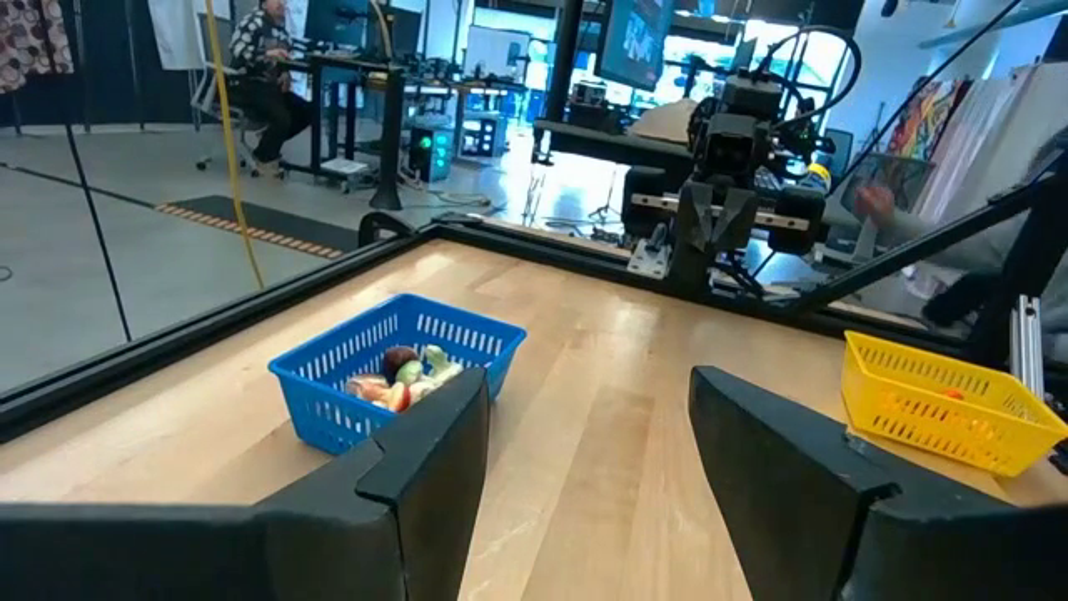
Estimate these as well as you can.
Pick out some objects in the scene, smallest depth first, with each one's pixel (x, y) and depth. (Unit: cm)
- blue plastic basket: [312, 376]; 35.2 cm
- toy vegetable: [374, 388]; 36.6 cm
- toy vegetable: [411, 373]; 39.6 cm
- toy vegetable: [397, 356]; 41.6 cm
- yellow plastic basket: [983, 418]; 43.1 cm
- computer monitor: [631, 49]; 132.7 cm
- black floor mat: [266, 224]; 310.4 cm
- hanging patterned shirt: [257, 34]; 358.3 cm
- black standing desk: [322, 69]; 365.7 cm
- black computer tower: [431, 152]; 437.8 cm
- computer monitor: [503, 54]; 449.7 cm

